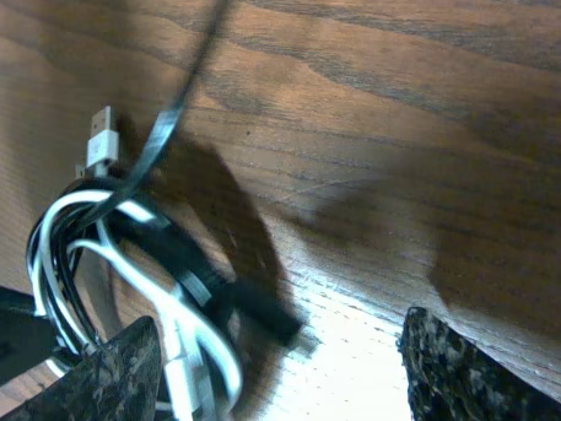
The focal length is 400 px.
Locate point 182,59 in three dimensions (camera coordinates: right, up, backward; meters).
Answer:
(-0.038, 0.058, -0.153)

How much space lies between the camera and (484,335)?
106mm

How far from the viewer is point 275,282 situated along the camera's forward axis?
137 mm

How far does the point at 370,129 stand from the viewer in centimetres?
11.8

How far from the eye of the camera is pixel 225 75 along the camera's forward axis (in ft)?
0.47

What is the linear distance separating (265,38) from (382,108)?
48mm

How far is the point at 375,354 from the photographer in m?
0.12

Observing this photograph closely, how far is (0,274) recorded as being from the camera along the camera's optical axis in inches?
9.26

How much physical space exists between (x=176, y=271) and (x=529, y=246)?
102mm

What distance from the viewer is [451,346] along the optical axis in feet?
0.26

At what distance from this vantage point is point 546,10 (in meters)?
0.10

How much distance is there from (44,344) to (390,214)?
5.38 inches

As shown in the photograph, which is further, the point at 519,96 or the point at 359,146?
the point at 359,146

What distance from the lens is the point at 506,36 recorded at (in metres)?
0.10

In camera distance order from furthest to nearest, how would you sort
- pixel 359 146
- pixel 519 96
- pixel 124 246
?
pixel 124 246
pixel 359 146
pixel 519 96

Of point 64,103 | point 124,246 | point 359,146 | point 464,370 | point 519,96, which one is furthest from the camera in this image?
point 64,103

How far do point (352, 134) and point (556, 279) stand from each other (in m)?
0.06

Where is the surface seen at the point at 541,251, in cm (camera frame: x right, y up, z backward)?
(6.4, -1.0, -9.8)

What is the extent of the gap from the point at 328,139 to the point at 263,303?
0.200ft

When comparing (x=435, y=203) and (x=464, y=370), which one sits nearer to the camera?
(x=464, y=370)

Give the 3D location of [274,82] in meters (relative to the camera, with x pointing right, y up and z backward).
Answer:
(-0.002, 0.042, -0.133)

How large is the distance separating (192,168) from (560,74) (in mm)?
117

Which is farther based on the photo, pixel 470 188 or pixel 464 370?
pixel 470 188
